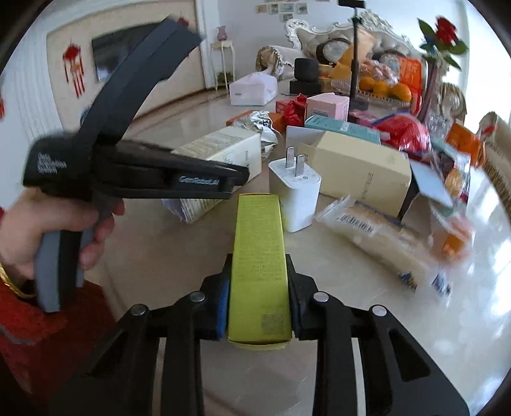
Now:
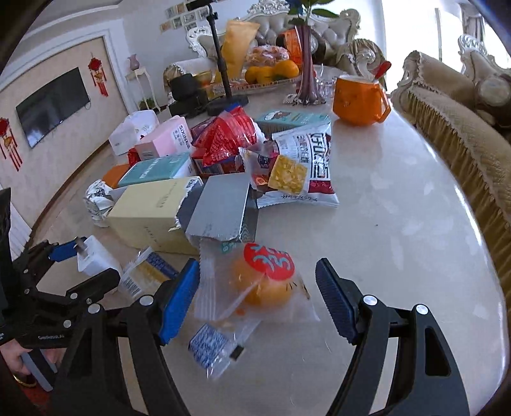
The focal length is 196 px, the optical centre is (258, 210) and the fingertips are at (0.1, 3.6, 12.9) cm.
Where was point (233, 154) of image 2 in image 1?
[416, 150]
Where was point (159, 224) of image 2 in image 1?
[389, 177]
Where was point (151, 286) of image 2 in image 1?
[383, 228]
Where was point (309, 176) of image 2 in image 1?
[462, 188]
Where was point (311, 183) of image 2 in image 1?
[462, 192]
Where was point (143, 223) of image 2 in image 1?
[370, 169]
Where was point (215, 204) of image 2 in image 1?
[428, 181]
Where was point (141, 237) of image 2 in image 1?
[348, 183]
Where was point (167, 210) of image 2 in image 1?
[401, 168]
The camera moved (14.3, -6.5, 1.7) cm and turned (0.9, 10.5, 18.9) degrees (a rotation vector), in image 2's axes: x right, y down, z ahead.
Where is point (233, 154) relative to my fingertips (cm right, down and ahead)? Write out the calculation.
Match in image 1: (416, 150)
Lens distortion: too large to triangulate
Estimated depth ≈ 17.9 cm
Right of the camera ≈ -2.4 cm
Down from the camera ≈ -5.3 cm
From the fingertips = (right, down, depth) − fingertips = (-2.4, -5.3, 17.9) − (0.1, 3.6, 12.9) = (-2.5, -8.9, 5.0) cm
Is that point where the fingertips would close? no
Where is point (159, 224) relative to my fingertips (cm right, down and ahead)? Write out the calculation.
Match in image 1: (389, 177)
Lens distortion: too large to triangulate
Estimated depth ≈ 13.6 cm
Right of the camera ≈ -7.6 cm
Down from the camera ≈ 1.1 cm
From the fingertips = (right, down, depth) − fingertips = (-7.6, 1.1, 13.6) − (0.1, 3.6, 12.9) = (-7.7, -2.5, 0.7) cm
Is that point where the fingertips would close? no
